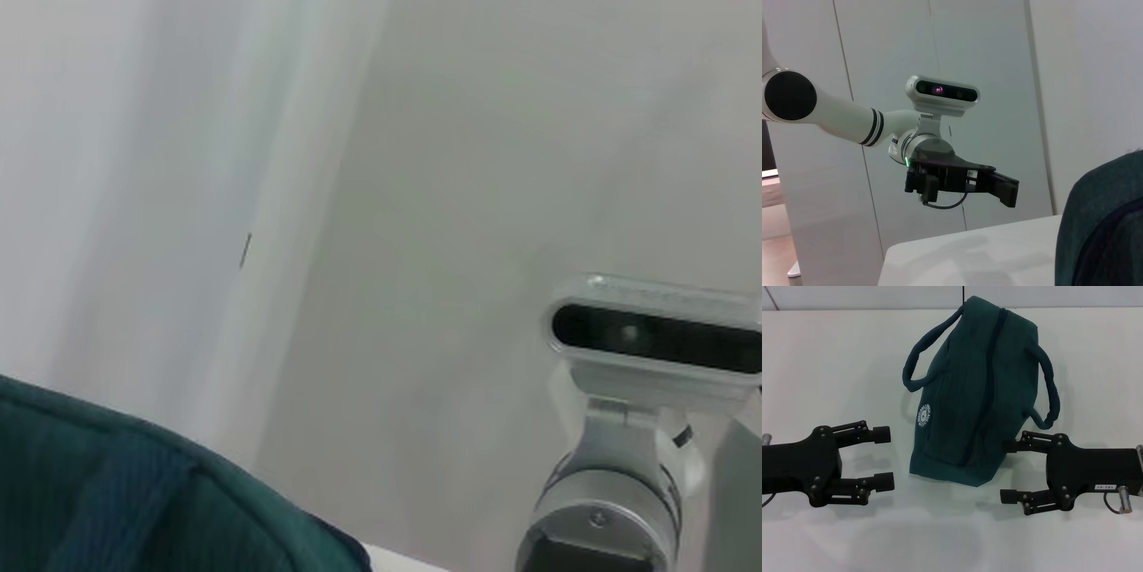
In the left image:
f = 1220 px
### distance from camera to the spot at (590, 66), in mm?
1610 millimeters, roughly.

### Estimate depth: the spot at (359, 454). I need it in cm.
165.8 centimeters.

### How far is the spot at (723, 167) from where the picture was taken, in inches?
63.8 inches.

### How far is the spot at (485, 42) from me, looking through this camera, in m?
1.608 meters.

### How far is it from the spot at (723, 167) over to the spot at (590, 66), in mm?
Around 219 millimeters, point to point.

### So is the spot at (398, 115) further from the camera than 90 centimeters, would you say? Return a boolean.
true

